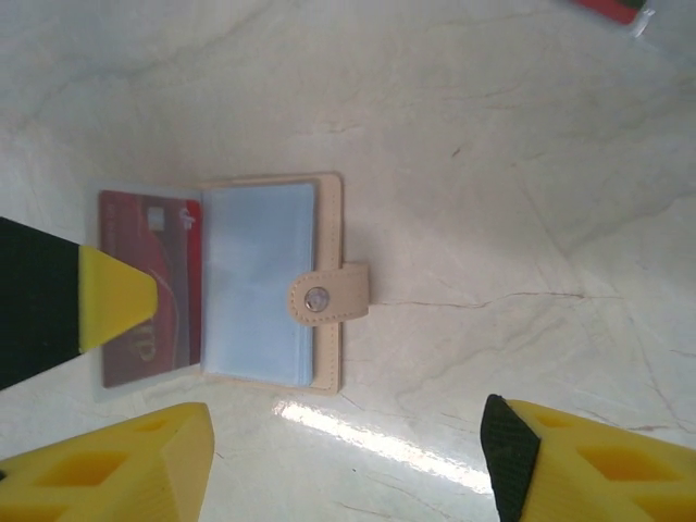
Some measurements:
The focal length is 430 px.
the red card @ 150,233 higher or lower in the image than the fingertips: higher
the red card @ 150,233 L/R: left
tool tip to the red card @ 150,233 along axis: 11.5 centimeters
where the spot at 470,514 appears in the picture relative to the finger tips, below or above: below
